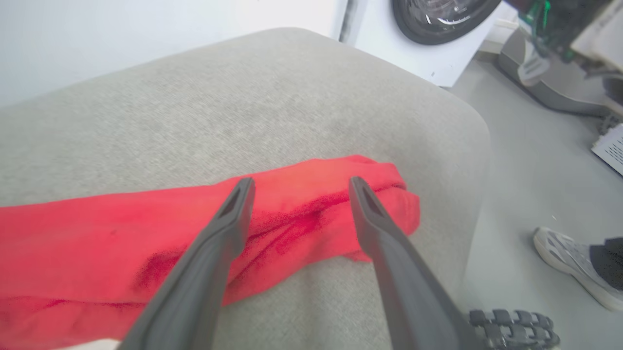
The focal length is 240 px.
In this image, the depth of pixel (284, 323) is roughly 159 millimetres.
The z-distance from the camera to pixel (186, 83) is 317 millimetres.
The distance from the camera to pixel (94, 156) is 211 millimetres.
Measured in 3D, the distance from pixel (247, 103) to pixel (423, 282) is 287 millimetres.
Ranking pixel (119, 234) and pixel (247, 103) by depth, the farther comes out as pixel (247, 103).
Relative to the camera, pixel (300, 143) sits at a depth of 269 millimetres.
In camera coordinates, pixel (423, 282) has a depth of 58 millimetres.
From pixel (119, 234) to pixel (300, 143) it is 180 millimetres.
